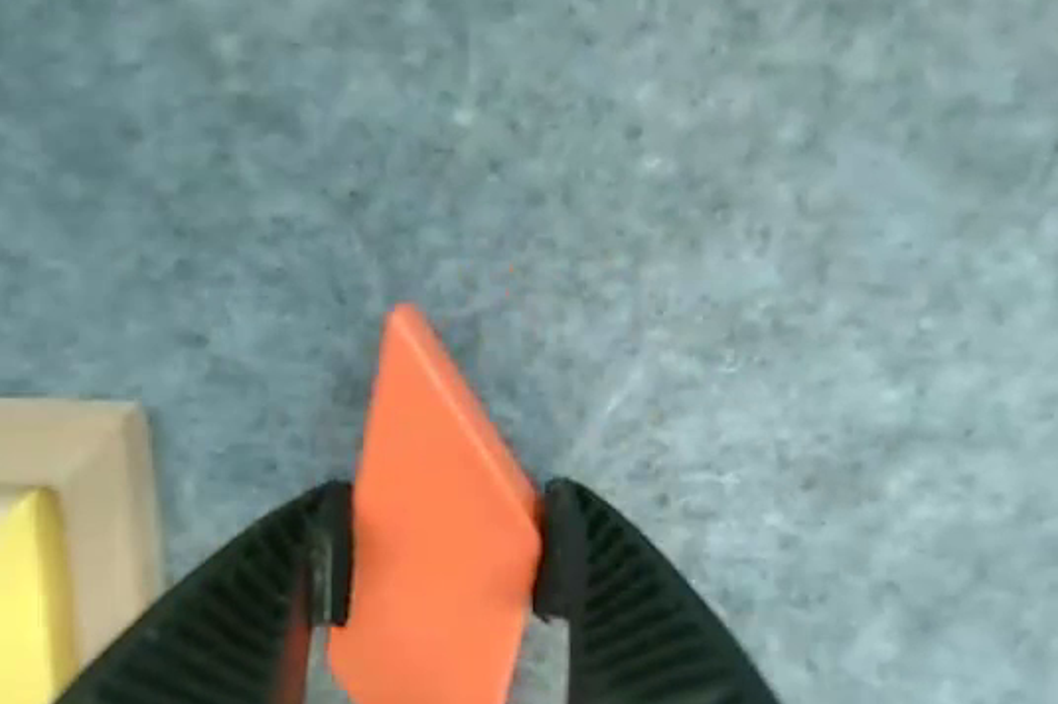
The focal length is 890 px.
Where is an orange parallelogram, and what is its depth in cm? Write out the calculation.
Pixel: (423, 653)
Endpoints: (356, 548), (531, 581)
Apparent size = √((531 − 356)² + (581 − 548)²) = 178 px
Real size ≈ 2.3 cm
Depth = focal length × real size / apparent size = 890 × 2.3 / 178 = 11.5 cm
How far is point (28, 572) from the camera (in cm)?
12.2
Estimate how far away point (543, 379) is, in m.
0.121
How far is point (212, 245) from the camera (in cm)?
11.9
